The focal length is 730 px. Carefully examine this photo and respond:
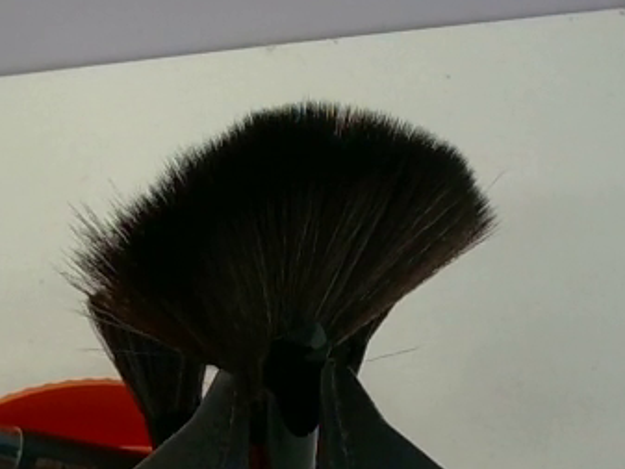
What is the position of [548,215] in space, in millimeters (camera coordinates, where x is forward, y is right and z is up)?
(360, 115, 9)

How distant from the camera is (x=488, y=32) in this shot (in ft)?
1.37

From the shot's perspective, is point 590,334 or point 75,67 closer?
point 590,334

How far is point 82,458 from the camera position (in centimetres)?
17.9

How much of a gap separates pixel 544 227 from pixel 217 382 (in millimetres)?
263

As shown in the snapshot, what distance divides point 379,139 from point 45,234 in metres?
0.25

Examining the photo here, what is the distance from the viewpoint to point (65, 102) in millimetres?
375

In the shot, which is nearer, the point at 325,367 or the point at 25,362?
the point at 325,367

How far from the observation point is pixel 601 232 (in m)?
0.36

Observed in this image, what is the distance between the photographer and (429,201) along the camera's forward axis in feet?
0.41

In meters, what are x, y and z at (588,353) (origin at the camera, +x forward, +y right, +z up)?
(0.325, 0.123, -0.053)

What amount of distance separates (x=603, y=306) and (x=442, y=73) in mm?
150

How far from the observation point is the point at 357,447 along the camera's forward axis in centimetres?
9.6

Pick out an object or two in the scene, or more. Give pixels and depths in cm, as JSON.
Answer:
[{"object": "orange cup", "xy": [60, 410], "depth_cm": 20.9}, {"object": "fan brush", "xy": [286, 219], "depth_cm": 12.4}]

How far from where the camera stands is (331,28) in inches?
15.87

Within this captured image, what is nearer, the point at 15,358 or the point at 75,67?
the point at 15,358

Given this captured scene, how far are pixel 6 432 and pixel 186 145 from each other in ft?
0.69

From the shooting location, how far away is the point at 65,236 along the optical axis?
1.103 ft
